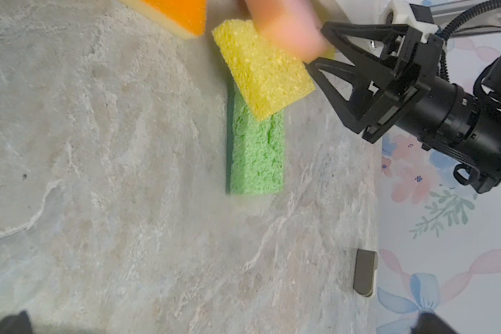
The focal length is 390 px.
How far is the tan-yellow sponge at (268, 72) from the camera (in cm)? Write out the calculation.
True span: about 7.6 cm
Edge pixels: (240, 20), (286, 106)
Span in pixels = sqrt((286 - 240)^2 + (106 - 20)^2) = 98 px
Distance from the camera = focal length * true span / span in pixels = 390 * 7.6 / 98 = 30.2 cm
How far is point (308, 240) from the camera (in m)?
0.477
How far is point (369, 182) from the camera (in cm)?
70.8
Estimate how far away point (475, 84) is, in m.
0.380
